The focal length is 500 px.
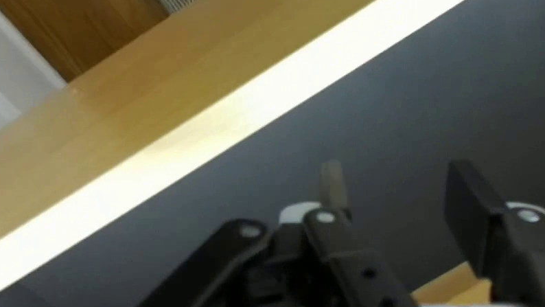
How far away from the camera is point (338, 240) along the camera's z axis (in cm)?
11.4

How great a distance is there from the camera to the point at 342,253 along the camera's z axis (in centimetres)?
10.5

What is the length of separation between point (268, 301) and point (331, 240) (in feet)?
0.07

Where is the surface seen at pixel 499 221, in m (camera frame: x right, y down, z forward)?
(0.056, 0.017, 0.123)

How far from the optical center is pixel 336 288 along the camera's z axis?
99 millimetres

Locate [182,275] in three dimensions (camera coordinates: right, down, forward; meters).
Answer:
(-0.018, 0.025, 0.105)

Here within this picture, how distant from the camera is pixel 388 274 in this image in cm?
9.6

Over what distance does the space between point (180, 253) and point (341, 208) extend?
33.4 centimetres

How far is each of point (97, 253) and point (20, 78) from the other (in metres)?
0.45

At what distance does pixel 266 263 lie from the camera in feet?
0.38

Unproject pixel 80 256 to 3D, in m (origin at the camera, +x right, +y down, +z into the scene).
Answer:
(-0.170, 0.091, 0.463)

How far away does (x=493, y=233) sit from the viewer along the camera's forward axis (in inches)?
4.84

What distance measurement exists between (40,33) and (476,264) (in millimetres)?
868

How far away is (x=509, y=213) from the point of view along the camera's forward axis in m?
0.12

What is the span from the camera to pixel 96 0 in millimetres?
837

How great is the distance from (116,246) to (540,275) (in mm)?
411

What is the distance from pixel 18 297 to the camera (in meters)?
0.46
